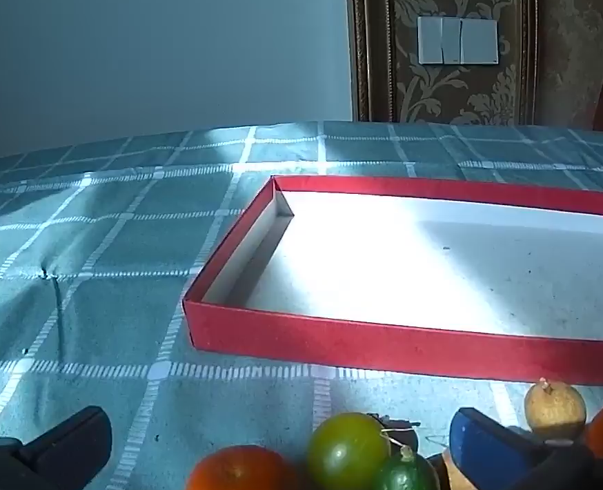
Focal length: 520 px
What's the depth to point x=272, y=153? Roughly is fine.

23in.

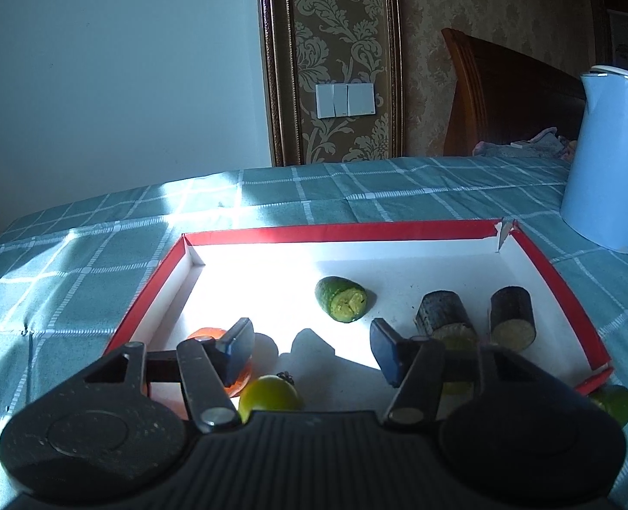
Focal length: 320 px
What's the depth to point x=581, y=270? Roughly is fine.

10in.

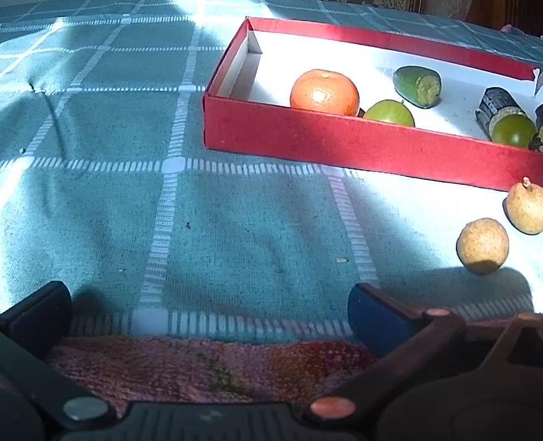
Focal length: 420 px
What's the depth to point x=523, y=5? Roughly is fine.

37in.

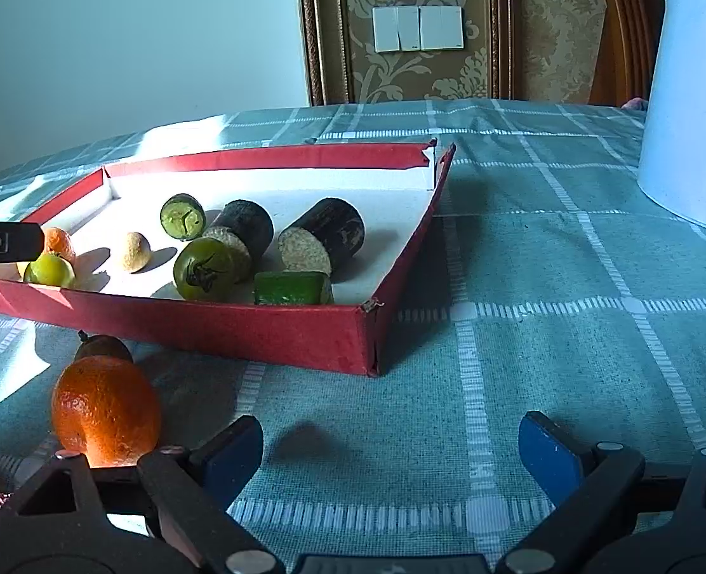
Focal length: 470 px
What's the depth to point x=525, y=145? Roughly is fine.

17in.

